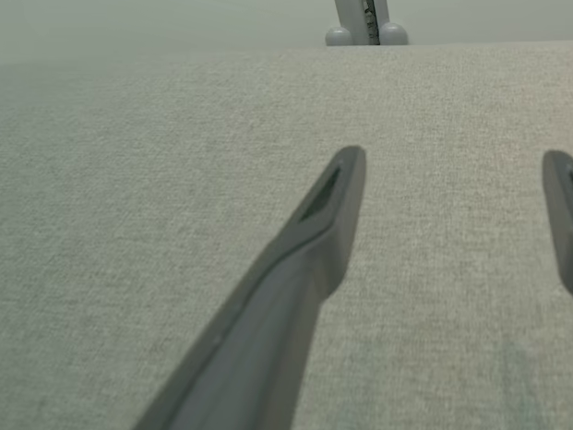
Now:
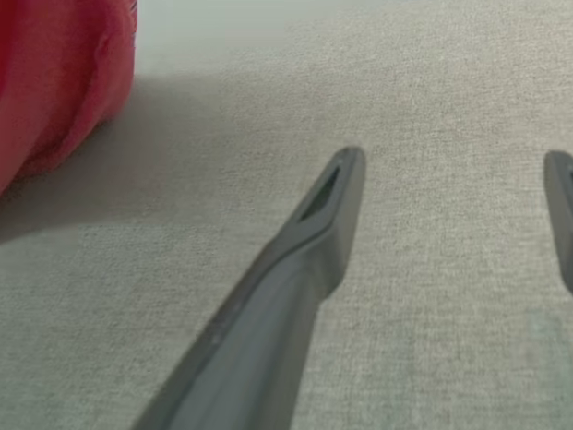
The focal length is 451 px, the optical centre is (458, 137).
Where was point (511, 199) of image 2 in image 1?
[419, 408]
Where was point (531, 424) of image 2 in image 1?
out of view
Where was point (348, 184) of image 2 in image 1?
on the gripper
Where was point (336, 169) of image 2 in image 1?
on the gripper
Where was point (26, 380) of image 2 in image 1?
out of view
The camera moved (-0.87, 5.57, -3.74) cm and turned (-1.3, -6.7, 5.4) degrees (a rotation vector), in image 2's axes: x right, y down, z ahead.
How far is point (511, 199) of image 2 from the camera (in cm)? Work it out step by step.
Same point in image 1: (419, 408)
Lens distortion: small
Corrected for the turn = (419, 408) rotated by (1.3, 6.7, -5.4) degrees = (497, 394)
Disparity in y = 394 - 199 = 195 px
Pixels from centre = 394 - 137 = 257 px
Depth = (focal length * move down - pixels from centre * move ahead) / disparity = (451 * 5.57 - 257 * (-3.74)) / 195 = (2512.07 - (-961.18)) / 195 = 3473.25 / 195 = 17.8 cm
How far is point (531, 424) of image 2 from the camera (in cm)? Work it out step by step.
Same point in image 1: out of view, so can't triangulate
Depth by eye ≈ 12.0 cm
